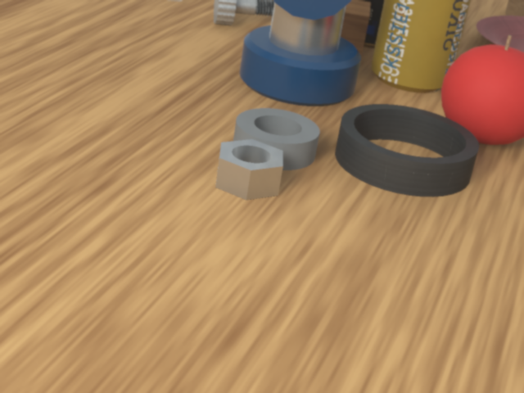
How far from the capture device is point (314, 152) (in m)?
0.626

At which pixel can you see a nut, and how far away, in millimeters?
[247,174], 562 millimeters

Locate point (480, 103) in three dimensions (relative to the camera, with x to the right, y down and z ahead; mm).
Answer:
(151, -64, 660)

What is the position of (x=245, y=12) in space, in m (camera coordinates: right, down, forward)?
(-0.015, -0.165, 0.852)

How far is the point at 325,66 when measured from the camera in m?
0.700

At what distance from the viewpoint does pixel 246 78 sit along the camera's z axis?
727 mm

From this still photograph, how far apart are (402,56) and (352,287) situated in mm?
309

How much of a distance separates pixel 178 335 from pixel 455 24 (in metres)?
0.412

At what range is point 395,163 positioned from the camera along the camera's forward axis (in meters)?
0.598

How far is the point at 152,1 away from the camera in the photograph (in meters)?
0.892

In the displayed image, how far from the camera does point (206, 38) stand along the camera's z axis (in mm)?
819

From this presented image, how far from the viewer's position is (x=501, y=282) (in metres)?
0.526

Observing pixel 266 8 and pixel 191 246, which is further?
pixel 266 8

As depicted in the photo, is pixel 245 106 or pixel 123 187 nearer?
pixel 123 187

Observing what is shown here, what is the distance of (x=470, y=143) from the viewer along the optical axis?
63.3 cm

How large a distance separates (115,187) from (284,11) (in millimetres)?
221

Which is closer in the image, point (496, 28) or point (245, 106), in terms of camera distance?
point (245, 106)

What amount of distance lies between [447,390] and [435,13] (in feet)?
1.258
